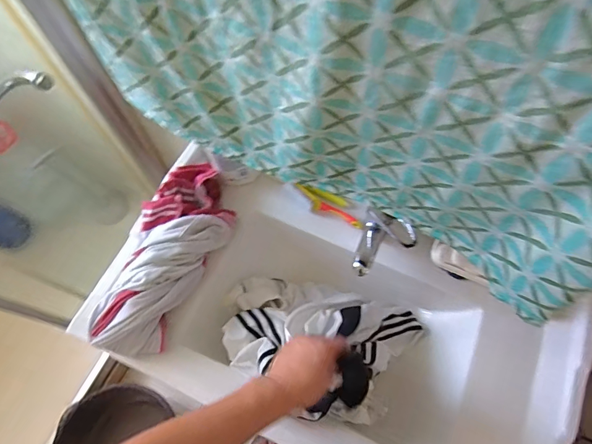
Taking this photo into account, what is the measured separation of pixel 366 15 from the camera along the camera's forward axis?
11.01 inches

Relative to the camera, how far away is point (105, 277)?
0.73 metres

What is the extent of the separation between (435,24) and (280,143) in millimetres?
249

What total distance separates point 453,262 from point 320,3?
1.714 feet

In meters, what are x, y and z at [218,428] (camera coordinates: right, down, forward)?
(-0.081, 0.217, 0.425)

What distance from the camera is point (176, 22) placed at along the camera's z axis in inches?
15.39

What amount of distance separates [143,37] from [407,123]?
11.09 inches

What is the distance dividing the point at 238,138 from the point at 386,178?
199mm

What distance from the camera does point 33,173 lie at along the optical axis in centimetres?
150.7

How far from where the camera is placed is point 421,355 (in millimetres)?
764

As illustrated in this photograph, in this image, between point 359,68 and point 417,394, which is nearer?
point 359,68

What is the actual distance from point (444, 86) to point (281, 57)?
0.15 meters

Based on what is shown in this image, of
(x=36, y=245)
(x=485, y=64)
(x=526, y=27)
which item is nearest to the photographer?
(x=526, y=27)

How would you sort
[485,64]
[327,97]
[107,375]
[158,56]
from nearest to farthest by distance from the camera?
[485,64] < [327,97] < [158,56] < [107,375]

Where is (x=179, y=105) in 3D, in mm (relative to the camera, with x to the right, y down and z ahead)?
(-144, -145, 506)

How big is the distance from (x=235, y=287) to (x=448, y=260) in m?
0.40

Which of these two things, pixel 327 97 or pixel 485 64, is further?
pixel 327 97

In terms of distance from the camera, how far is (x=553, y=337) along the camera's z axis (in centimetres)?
67.1

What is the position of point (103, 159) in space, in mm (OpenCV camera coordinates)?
(-758, -246, 1629)

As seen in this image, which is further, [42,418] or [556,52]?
[42,418]

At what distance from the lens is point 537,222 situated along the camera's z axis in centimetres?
35.4

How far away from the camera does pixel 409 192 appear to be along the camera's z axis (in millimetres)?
442

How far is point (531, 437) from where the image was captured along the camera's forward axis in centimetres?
61.7
